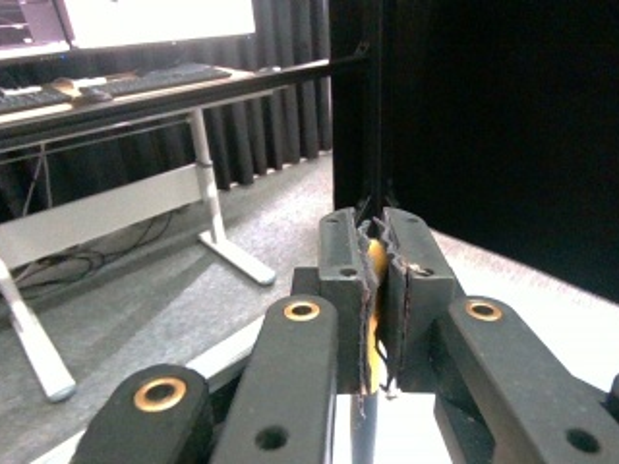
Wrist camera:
Question: What's the camera depth reading for point (616, 296)?
a) 1.1 metres b) 0.7 metres
Answer: a) 1.1 metres

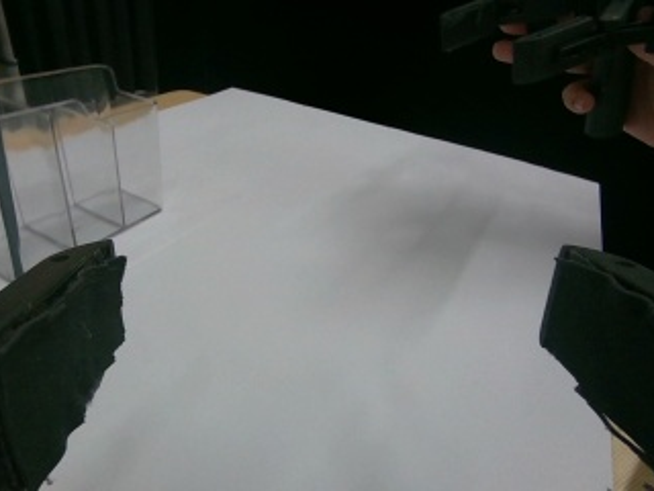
Question: What's the camera depth reading for point (536, 344)?
a) 0.3 metres b) 0.9 metres c) 0.2 metres d) 0.5 metres
Answer: a) 0.3 metres

